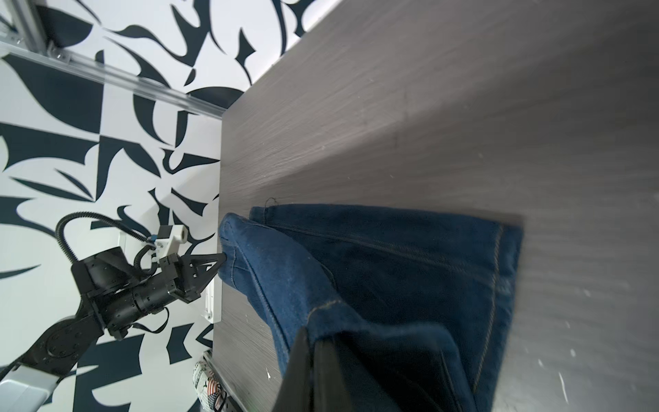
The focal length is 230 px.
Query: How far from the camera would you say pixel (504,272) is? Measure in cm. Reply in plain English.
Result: Relative to the camera, pixel (504,272) sits at a depth of 19.4 centimeters.
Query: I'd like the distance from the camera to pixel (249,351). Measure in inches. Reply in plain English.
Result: The range from the camera to pixel (249,351) is 20.9 inches.
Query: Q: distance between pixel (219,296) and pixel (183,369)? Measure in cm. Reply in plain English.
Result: Between pixel (219,296) and pixel (183,369), the distance is 23.6 centimeters.
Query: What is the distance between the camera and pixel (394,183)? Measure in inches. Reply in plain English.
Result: Seen from the camera, pixel (394,183) lies at a depth of 11.0 inches.
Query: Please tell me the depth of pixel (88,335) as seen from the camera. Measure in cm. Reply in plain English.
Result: The range from the camera to pixel (88,335) is 34.9 centimeters.
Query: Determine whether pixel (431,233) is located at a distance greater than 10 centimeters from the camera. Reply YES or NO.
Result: YES
